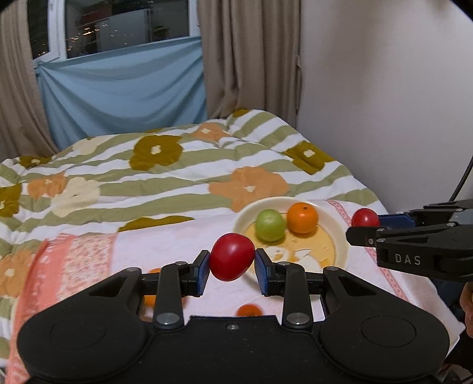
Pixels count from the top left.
[request] Need depth of the green apple from the camera.
[reply] Roughly 13.5 inches from the viewpoint.
[request] How wide does the hand have to open to take the egg-shaped red fruit?
[reply] I'd estimate 1.1 inches.
[request] Which is nearer to the camera, would you say: the cream plate or the egg-shaped red fruit?
[reply] The egg-shaped red fruit sits closer.
